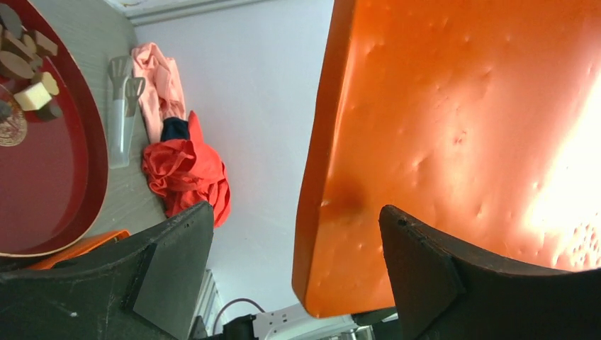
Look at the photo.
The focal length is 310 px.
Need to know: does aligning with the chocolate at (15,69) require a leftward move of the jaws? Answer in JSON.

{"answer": true}

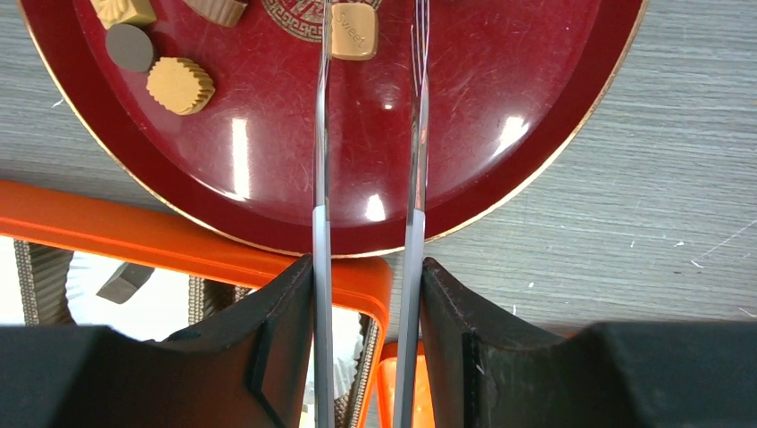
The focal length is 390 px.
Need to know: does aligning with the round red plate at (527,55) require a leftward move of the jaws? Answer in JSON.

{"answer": false}

